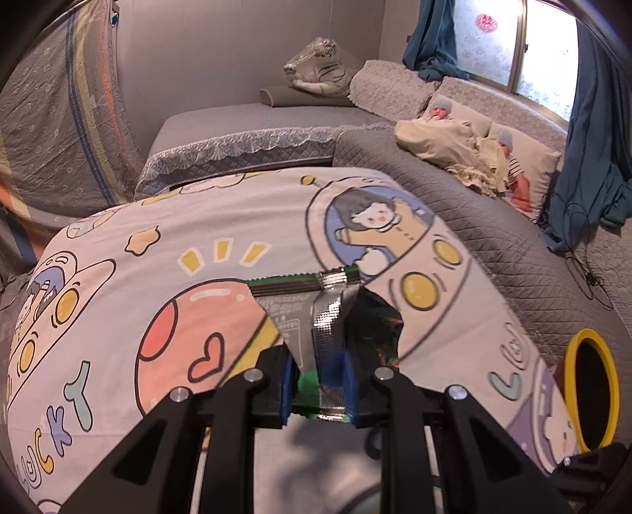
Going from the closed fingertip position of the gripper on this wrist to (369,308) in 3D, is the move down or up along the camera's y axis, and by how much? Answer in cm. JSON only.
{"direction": "up", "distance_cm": 1.8}

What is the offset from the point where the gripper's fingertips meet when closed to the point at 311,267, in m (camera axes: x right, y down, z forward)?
(-0.005, -0.037, 0.120)

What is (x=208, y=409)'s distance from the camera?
64 mm

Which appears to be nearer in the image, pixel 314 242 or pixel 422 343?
pixel 422 343

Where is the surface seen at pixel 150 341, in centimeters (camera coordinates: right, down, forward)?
(-15.1, 6.6, 17.5)

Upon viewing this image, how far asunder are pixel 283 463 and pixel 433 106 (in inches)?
60.39

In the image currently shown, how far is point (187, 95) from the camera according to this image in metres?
1.270

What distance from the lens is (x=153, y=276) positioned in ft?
0.725

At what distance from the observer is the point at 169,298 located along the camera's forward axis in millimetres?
207

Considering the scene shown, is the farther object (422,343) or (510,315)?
(510,315)

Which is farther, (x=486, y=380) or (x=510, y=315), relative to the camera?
(x=510, y=315)

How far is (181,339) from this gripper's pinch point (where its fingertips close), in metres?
0.132

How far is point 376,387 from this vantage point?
0.072 meters

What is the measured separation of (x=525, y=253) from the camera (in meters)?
0.539

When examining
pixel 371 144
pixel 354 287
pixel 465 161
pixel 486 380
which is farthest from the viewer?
pixel 371 144

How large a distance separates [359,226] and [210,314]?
20.2cm

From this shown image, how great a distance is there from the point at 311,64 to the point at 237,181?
1.683 metres

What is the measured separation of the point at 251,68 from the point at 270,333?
2.023 meters

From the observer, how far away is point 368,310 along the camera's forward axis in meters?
0.102

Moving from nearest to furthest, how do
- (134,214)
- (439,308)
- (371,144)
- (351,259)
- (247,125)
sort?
(439,308), (351,259), (134,214), (371,144), (247,125)

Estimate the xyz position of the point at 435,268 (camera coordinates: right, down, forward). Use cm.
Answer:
(13.8, 0.0, 26.1)

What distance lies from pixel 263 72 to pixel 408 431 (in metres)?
2.139

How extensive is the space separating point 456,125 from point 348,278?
3.495 ft

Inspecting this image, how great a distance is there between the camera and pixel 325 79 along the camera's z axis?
1462mm

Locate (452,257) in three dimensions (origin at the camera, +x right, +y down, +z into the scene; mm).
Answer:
(174, -14, 278)

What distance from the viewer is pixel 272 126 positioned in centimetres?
104.5

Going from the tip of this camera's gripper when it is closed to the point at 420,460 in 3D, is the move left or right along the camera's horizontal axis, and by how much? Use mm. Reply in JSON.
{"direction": "right", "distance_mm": 25}
